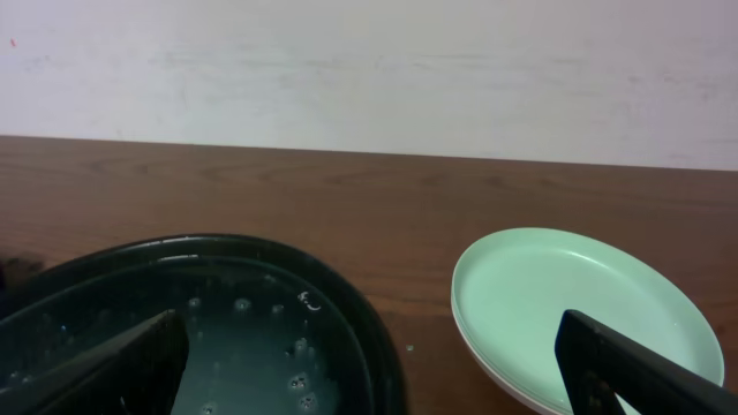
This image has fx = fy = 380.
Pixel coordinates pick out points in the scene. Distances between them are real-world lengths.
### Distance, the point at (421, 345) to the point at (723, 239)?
About 0.380 metres, straight-line.

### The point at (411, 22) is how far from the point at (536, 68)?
About 0.187 metres apart.

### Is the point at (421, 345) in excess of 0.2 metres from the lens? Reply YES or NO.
YES.

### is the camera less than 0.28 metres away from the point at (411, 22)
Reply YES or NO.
NO.

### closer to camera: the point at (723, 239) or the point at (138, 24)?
That would be the point at (723, 239).

